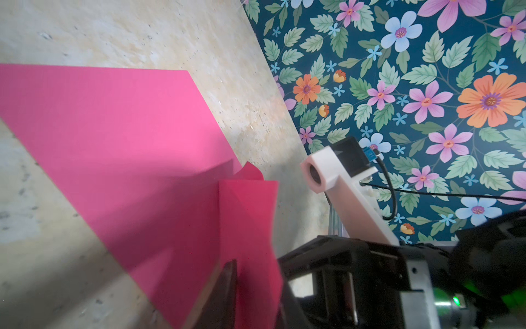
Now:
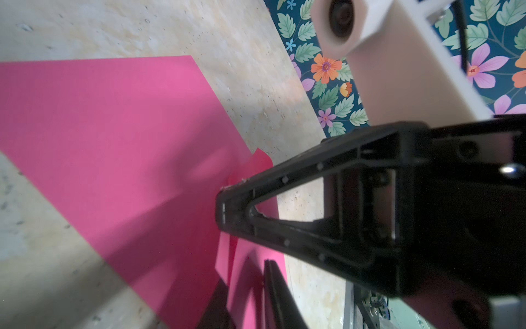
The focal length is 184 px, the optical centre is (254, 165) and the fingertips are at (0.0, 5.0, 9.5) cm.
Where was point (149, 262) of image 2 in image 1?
[146, 253]
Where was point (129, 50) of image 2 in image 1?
[134, 62]
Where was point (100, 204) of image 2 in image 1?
[105, 197]
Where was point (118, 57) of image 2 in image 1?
[124, 67]
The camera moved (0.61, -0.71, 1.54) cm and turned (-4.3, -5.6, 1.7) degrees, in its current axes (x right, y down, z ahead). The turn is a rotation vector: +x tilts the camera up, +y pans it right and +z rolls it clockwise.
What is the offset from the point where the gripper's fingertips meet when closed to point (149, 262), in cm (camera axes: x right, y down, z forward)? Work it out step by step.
Same point in image 1: (146, 253)
Lens distortion: small
Without the rotation = (146, 253) rotated by (4.3, 5.6, -1.7) degrees = (174, 235)
Parallax in y = 235 - 262 = -27 px
Pixels from centre = 235 - 165 = 70 px
Depth = (focal length × move down - pixels from centre × move ahead) / parallax = (184 × (-0.71) - 70 × 1.54) / (-27) = (-130.64 - 107.8) / (-27) = -238.44 / (-27) = 8.8 cm
Right of the camera ≈ -5.0 cm
Down from the camera ≈ 4.4 cm
Offset = (right, down, depth) - fingertips = (-5.0, 4.4, 8.8) - (0.0, 5.0, 9.5) = (-5.0, -0.6, -0.7) cm
Is that point where the fingertips would close? no
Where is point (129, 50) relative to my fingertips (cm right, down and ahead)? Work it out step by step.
Same point in image 1: (134, 62)
Lens distortion: small
Without the rotation = (134, 62) rotated by (4.3, 5.6, -1.7) degrees = (151, 53)
Parallax in x = 151 - 129 = 22 px
Pixels from centre = 151 - 254 = -103 px
Depth = (focal length × move right - pixels from centre × move ahead) / parallax = (184 × 0.61 - (-103) × 1.54) / 22 = (112.24 - (-158.62)) / 22 = 270.86 / 22 = 12.3 cm
Right of the camera ≈ -8.3 cm
Down from the camera ≈ -7.2 cm
Offset = (right, down, depth) - fingertips = (-8.3, -7.2, 12.3) - (0.0, 5.0, 9.5) = (-8.3, -12.2, 2.8) cm
Is that point where the fingertips would close? no
